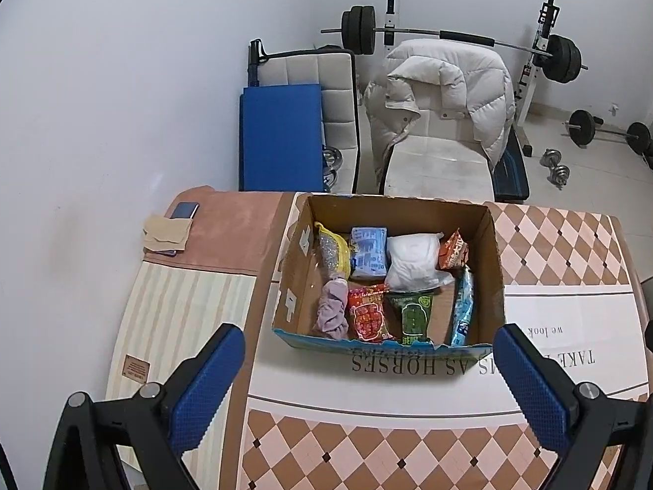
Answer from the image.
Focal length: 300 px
If only the right half of the picture were blacked out, would the phone be mostly blacked out too?
No
Is a right pan the correct fix for the open cardboard box seen at column 491, row 257 being off-centre?
Yes
Tapping the green packet seen at column 414, row 317 on its right side as the camera sees it: will that move the green packet seen at column 414, row 317 away from the phone?
No
